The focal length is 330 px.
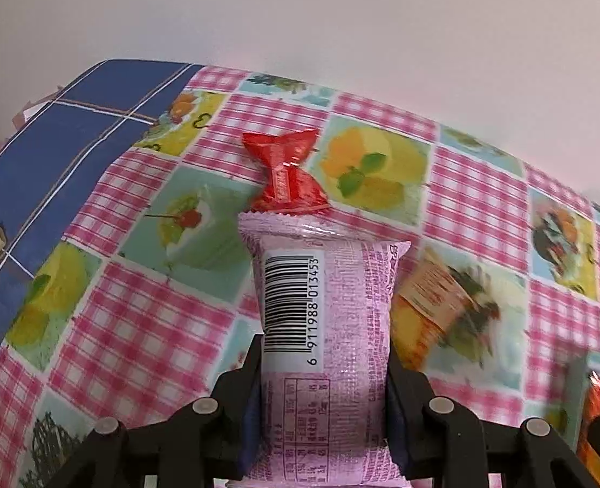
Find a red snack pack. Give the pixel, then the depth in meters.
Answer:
(288, 175), 0.265 meters

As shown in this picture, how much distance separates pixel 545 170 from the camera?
13.54 inches

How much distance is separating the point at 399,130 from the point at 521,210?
0.166 meters

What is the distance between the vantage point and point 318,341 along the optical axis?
0.092 metres

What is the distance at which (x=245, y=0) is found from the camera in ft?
1.084

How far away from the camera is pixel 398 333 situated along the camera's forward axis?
20.4 cm

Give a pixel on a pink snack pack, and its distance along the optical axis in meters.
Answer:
(327,347), 0.091 meters

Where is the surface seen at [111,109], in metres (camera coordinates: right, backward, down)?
(-0.258, -0.374, -0.185)

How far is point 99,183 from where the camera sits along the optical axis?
29.9 cm

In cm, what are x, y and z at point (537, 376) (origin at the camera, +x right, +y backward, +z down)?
(20.8, -22.1, 11.5)

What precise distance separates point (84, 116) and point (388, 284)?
463mm

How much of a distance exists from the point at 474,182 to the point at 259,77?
0.965 ft

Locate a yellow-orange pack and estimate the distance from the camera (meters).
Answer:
(428, 304), 0.217 meters

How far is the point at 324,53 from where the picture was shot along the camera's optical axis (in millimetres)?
357

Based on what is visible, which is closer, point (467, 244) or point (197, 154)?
point (467, 244)

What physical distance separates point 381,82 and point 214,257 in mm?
281

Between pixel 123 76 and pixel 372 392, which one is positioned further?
pixel 123 76

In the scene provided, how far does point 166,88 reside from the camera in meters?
0.397

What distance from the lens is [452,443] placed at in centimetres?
5.7
